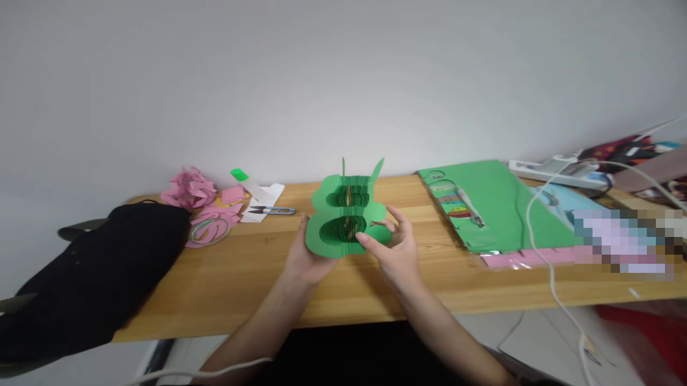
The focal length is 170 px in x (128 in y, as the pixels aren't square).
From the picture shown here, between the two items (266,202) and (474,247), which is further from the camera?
(266,202)

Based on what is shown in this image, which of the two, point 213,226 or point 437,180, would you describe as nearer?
point 213,226

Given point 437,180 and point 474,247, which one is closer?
point 474,247

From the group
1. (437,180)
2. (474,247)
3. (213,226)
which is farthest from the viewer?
(437,180)

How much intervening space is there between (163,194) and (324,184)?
0.421 m

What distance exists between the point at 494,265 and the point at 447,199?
0.183 metres

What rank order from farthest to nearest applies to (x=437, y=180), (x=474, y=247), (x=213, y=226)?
1. (x=437, y=180)
2. (x=213, y=226)
3. (x=474, y=247)

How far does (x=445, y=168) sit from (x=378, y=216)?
33.8 centimetres

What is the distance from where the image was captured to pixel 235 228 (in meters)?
0.388

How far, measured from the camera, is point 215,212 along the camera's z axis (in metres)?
0.417

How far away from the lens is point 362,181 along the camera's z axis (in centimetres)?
21.8

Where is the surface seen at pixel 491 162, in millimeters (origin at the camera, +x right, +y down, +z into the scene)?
(396, -112, 448)

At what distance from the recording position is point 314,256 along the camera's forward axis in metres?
0.221

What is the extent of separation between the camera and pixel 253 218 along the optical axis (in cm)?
40.4

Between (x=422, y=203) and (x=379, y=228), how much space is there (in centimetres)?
21.4

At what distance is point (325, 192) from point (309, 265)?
0.410 feet

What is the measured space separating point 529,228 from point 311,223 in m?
0.412

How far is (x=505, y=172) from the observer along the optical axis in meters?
0.422

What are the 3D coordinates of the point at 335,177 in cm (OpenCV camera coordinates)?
(-0.7, -2.7, 20.8)

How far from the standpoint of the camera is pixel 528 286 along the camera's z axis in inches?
10.77

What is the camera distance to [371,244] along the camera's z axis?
208mm

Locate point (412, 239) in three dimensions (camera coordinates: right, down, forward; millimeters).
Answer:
(94, 80, 224)

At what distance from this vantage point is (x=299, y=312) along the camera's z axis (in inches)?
7.98
